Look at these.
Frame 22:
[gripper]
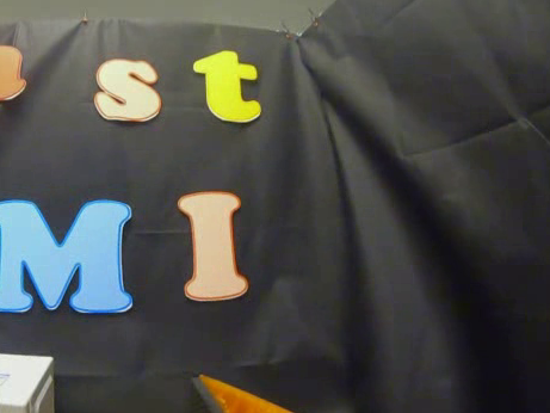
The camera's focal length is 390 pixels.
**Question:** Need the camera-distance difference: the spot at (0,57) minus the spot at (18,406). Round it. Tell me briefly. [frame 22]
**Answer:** The gap is 0.47 m.

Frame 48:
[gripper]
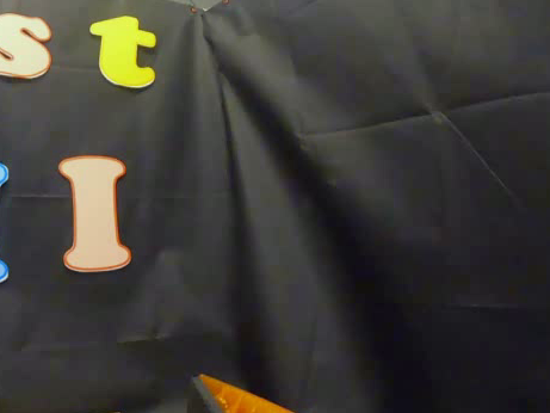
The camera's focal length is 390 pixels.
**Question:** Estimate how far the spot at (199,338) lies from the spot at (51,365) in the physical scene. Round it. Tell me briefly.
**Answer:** The distance is about 0.35 m.

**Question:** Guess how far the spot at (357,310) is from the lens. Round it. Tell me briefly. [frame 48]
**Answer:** Maybe 0.74 m.

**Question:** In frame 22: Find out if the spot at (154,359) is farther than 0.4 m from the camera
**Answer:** Yep

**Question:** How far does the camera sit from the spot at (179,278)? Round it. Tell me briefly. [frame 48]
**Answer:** The spot at (179,278) sits about 0.88 m away.

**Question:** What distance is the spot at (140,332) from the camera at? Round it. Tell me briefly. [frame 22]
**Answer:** 0.78 m from the camera.

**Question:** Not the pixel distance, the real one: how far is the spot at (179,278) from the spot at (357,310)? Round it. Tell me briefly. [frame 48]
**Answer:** 0.43 m

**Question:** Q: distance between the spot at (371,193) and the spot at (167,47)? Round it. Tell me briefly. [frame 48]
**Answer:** That's roughly 0.76 m.

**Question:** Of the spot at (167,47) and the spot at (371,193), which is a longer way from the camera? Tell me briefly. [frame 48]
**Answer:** The spot at (167,47) lies farther out.

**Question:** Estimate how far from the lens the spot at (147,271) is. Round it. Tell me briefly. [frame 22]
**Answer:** About 0.83 m from the camera.

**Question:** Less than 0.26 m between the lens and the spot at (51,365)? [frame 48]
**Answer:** Nope

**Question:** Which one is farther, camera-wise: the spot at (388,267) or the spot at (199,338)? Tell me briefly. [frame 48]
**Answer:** Farther: the spot at (199,338)

